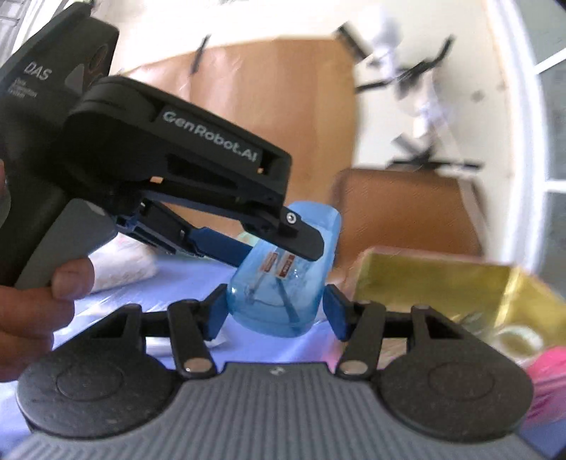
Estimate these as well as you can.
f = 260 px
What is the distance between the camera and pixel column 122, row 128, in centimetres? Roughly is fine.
Maybe 7 centimetres.
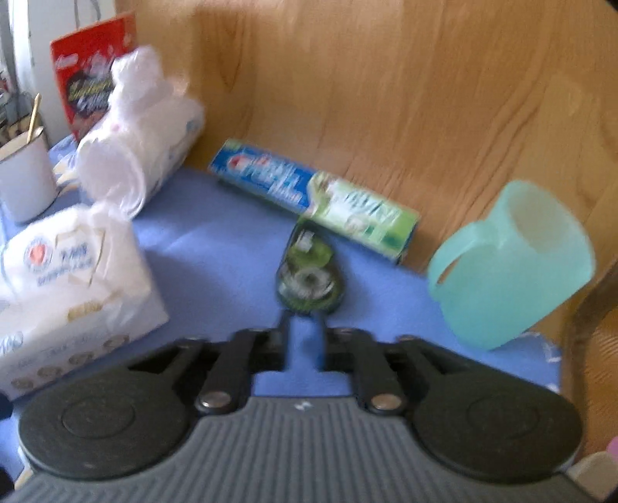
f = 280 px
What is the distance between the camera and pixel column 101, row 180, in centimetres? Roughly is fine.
Maybe 21 centimetres.
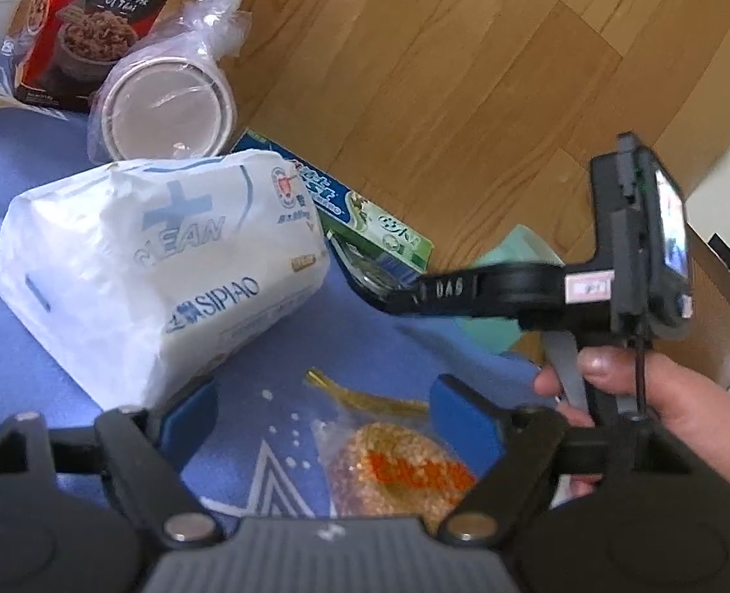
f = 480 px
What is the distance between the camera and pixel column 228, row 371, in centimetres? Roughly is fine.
Maybe 20 centimetres.
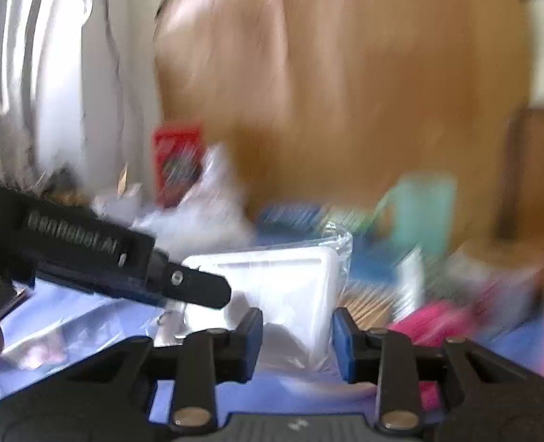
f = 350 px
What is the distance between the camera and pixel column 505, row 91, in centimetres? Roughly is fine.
Maybe 40 centimetres.
